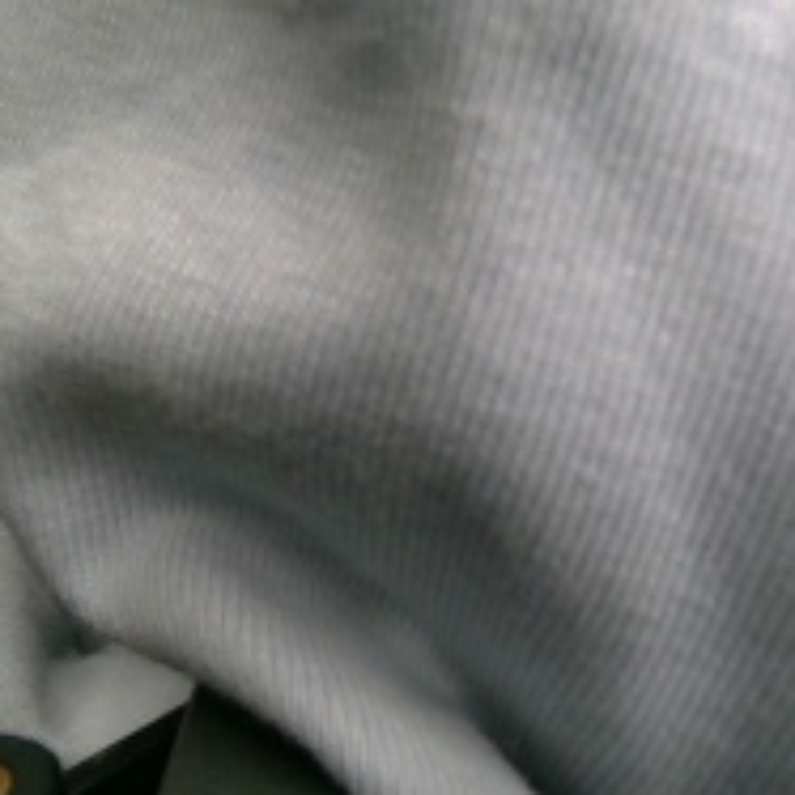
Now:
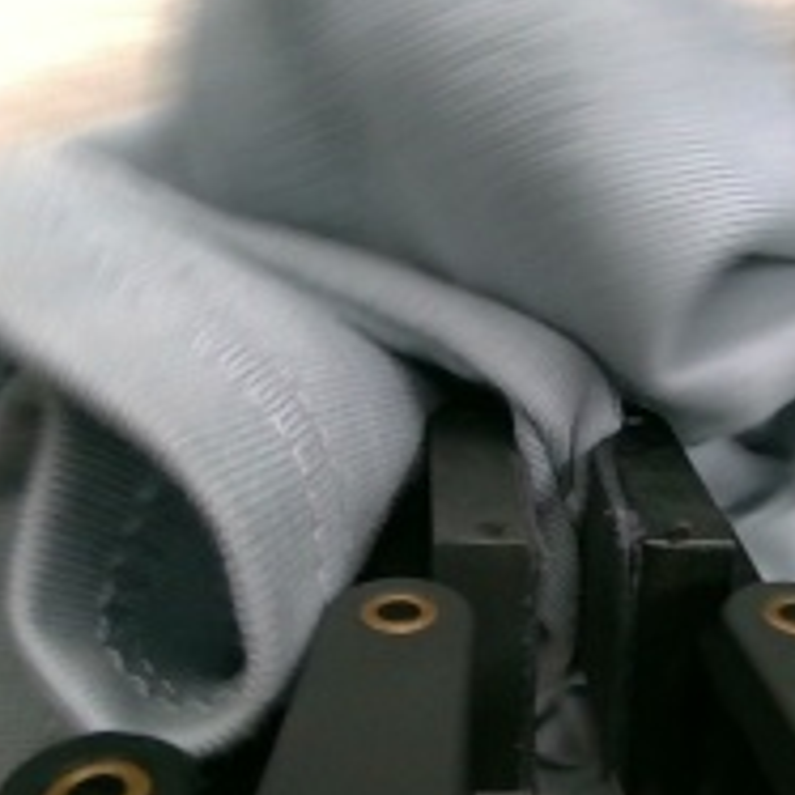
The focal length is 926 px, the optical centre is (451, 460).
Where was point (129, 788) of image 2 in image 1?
on the gripper
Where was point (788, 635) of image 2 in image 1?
on the gripper
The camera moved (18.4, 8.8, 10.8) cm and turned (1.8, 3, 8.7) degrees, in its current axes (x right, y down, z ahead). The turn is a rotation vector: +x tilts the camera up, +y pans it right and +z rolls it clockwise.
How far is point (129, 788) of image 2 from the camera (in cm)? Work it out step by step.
In image 1: it moves with the camera, so can't triangulate
Estimated depth: about 5.6 cm
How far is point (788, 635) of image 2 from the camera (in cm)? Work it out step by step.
In image 1: it moves with the camera, so can't triangulate
Estimated depth: about 6.8 cm
